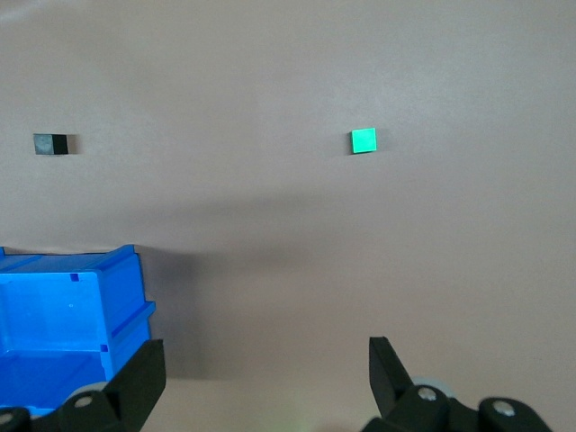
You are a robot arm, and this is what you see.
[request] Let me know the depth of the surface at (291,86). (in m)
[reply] 0.567 meters
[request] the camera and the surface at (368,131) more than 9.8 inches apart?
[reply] yes
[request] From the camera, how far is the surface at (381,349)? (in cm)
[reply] 13.4 centimeters
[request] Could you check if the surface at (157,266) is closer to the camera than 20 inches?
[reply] no
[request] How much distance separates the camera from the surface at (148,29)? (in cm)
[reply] 57.5 centimeters
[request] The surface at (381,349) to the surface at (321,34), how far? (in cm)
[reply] 53.3 centimeters
